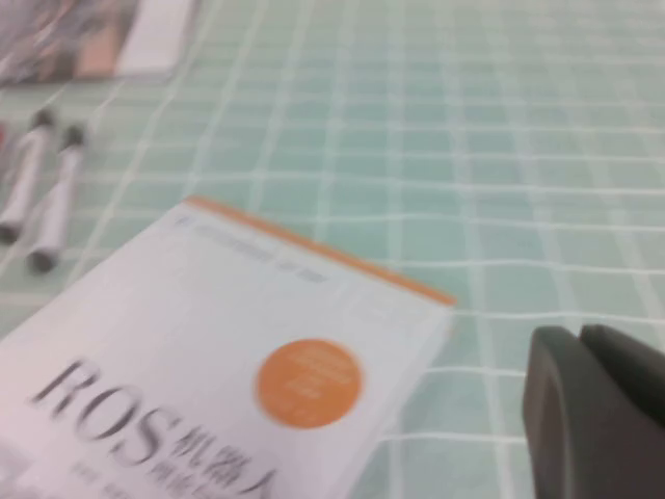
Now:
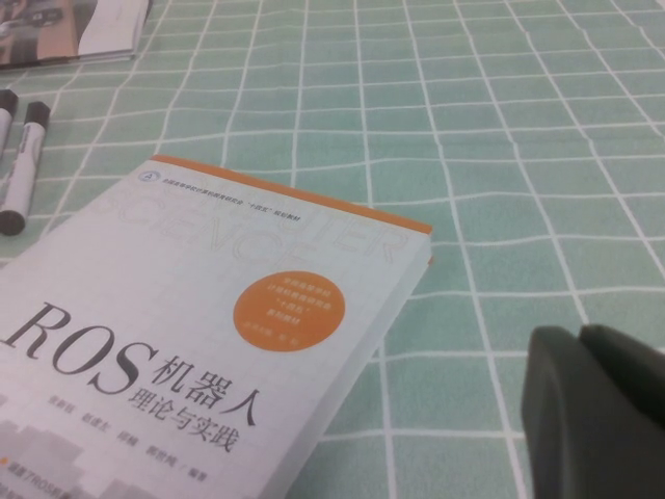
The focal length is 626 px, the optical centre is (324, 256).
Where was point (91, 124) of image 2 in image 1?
[126, 152]
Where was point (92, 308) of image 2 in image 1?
[120, 365]
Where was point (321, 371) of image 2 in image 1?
[336, 453]
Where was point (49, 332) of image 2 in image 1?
[77, 390]
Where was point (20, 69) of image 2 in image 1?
[58, 83]
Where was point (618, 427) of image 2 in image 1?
on the gripper
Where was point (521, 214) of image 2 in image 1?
[542, 286]
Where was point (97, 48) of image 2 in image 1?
[135, 66]
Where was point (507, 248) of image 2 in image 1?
[526, 324]
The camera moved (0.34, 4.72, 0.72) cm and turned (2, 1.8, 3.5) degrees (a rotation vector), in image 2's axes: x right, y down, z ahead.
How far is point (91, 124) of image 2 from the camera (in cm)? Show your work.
In image 1: (126, 152)
Lens distortion: small
Without the rotation = (126, 152) rotated by (-2, -1.8, -3.5) degrees = (100, 186)
Parallax in y = 186 - 124 = 62 px
Pixels from centre = 186 - 256 = -70 px
Depth = (focal length · move down - pixels from centre · move ahead) / parallax = (626 · 4.72 - (-70) · 0.72) / 62 = (2954.72 - (-50.4)) / 62 = 3005.12 / 62 = 48.5 cm
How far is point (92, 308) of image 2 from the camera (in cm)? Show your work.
In image 1: (120, 365)
Lens distortion: small
Without the rotation = (120, 365) rotated by (-2, -1.8, -3.5) degrees = (104, 402)
Parallax in y = 402 - 308 = 94 px
Pixels from centre = 402 - 256 = 146 px
Depth = (focal length · move down - pixels from centre · move ahead) / parallax = (626 · 4.72 - 146 · 0.72) / 94 = (2954.72 - 105.12) / 94 = 2849.6 / 94 = 30.3 cm
